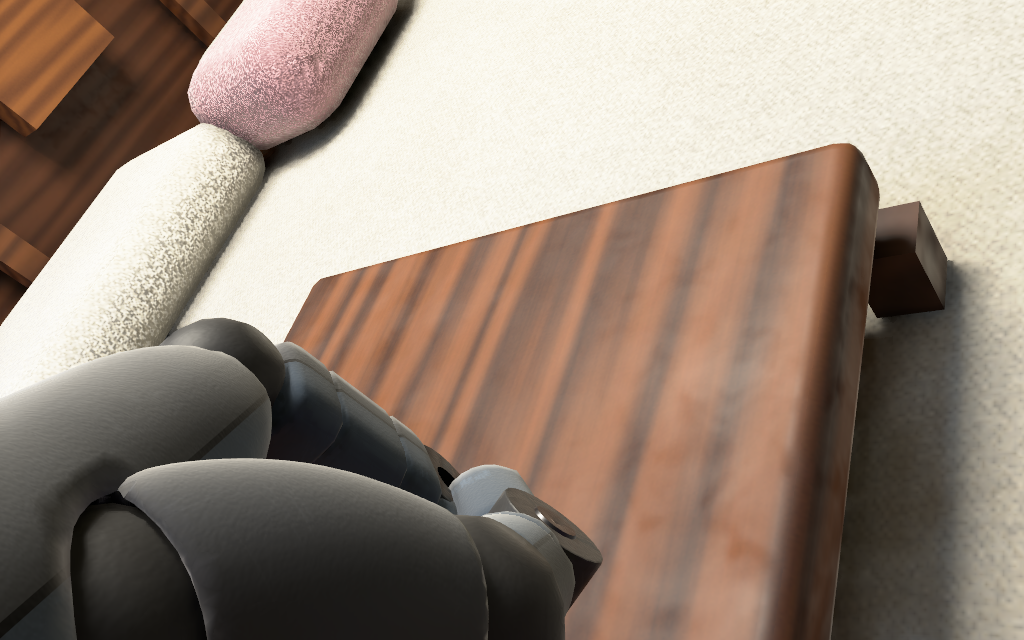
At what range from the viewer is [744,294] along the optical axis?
406 millimetres

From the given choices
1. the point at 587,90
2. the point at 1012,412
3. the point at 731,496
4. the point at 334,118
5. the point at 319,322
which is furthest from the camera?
the point at 334,118

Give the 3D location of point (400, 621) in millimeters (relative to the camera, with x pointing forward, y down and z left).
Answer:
(77, 27, 10)

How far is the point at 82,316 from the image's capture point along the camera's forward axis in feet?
3.546

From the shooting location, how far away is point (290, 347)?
12.5cm

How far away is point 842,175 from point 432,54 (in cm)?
88.0

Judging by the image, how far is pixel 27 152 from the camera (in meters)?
1.488

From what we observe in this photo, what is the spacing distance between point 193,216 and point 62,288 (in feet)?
0.636

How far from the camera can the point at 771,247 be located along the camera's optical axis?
41.4 centimetres

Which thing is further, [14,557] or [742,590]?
[742,590]

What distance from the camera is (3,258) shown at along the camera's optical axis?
1.381 meters

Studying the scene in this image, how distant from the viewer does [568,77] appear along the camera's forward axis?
91.2 cm

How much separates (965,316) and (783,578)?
23.0 centimetres

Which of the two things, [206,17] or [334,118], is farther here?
[206,17]

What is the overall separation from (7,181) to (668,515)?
1.461 m

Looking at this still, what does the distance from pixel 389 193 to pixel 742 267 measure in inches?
25.75

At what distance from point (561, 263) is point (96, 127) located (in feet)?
4.493

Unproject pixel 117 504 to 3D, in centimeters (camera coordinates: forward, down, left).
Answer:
(7.4, 1.6, 3.4)

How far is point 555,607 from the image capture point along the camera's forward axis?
0.094 metres

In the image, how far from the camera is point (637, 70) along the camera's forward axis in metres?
0.833

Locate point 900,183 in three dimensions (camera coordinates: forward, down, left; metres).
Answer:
(0.548, -0.086, -0.245)

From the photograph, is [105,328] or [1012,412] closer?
[1012,412]

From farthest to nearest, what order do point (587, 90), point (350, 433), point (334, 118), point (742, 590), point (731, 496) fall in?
point (334, 118) → point (587, 90) → point (731, 496) → point (742, 590) → point (350, 433)
